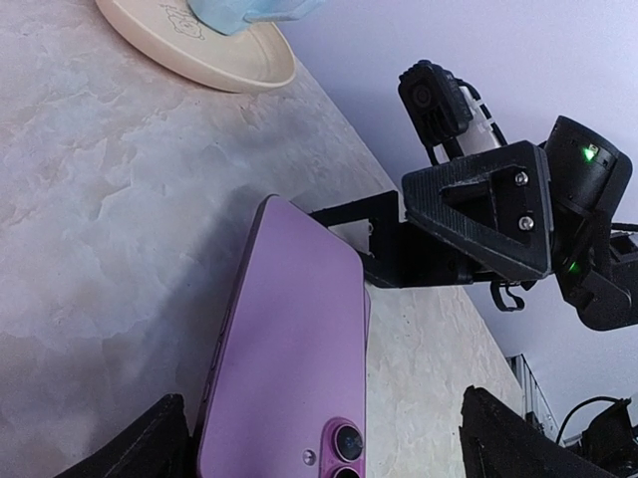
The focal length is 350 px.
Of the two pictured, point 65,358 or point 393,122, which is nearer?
point 65,358

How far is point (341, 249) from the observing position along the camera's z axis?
192 millimetres

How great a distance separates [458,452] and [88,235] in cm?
28.4

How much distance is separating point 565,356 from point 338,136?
1.657ft

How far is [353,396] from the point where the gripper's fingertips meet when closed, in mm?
47

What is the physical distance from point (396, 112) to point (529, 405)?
18.43 inches

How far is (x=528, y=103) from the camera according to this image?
366 mm

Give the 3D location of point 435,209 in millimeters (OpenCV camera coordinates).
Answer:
(44, -11, 130)

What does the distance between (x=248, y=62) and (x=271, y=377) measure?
0.265 metres

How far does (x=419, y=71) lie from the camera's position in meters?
0.202

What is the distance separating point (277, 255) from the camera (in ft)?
0.502

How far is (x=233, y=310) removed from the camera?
0.397 feet

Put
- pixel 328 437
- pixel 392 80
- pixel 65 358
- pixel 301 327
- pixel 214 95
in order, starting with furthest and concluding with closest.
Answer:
pixel 392 80 → pixel 214 95 → pixel 301 327 → pixel 328 437 → pixel 65 358

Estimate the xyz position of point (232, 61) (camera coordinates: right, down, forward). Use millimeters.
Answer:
(-72, -147, 260)

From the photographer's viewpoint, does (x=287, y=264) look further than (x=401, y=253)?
No

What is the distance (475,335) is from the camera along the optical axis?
367 mm

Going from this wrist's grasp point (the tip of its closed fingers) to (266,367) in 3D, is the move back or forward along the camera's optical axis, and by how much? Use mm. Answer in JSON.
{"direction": "forward", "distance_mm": 22}

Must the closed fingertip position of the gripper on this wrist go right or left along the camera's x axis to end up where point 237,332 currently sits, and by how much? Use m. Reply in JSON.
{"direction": "left", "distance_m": 0.029}

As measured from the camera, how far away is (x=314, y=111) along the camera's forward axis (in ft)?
1.112

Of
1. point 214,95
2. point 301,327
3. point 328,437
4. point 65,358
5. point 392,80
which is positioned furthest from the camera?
point 392,80

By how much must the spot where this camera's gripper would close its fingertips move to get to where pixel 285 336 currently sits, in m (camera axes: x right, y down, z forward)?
(-0.014, -0.014, 0.036)

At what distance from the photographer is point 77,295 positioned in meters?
0.104

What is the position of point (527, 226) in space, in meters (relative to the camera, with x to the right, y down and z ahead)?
(0.093, -0.006, 0.139)

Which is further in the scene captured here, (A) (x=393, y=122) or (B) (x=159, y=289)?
(A) (x=393, y=122)

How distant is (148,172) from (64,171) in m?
0.043

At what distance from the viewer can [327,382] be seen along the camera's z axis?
13.1cm

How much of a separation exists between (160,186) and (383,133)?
366 mm
